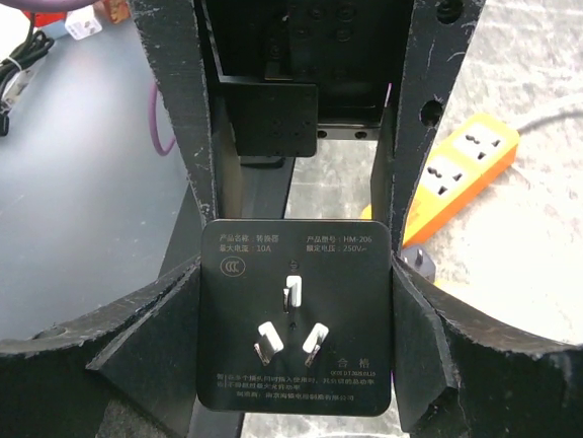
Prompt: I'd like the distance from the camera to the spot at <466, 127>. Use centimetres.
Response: approximately 36.5 centimetres

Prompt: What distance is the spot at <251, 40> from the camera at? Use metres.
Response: approximately 0.160 metres

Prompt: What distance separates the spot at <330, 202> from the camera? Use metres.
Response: approximately 0.402 metres

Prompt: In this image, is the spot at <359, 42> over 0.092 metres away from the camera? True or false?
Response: true

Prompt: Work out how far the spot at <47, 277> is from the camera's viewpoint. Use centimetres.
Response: approximately 46.2 centimetres

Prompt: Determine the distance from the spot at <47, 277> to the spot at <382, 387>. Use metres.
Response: approximately 0.459 metres

